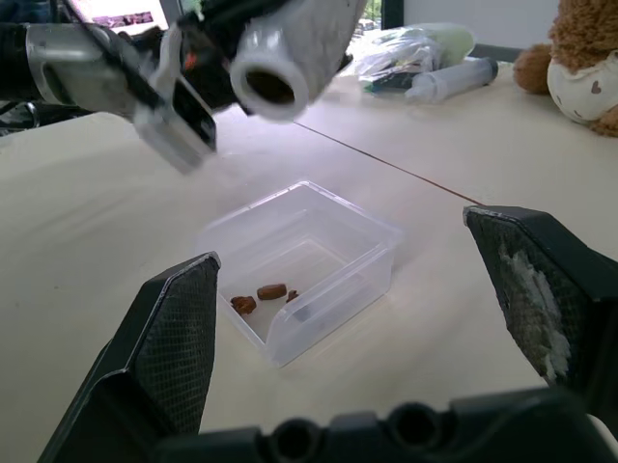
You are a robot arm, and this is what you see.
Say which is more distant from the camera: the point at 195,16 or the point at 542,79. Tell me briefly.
Probably the point at 542,79.
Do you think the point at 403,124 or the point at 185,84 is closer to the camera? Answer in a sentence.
It looks like the point at 185,84 is nearer.
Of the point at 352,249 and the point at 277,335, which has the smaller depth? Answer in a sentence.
The nearer one is the point at 277,335.
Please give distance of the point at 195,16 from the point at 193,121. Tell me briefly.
Just about 6.3 cm.
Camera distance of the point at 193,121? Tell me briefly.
Depth: 23.5 cm.
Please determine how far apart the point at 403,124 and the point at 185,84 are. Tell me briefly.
About 32.9 cm.
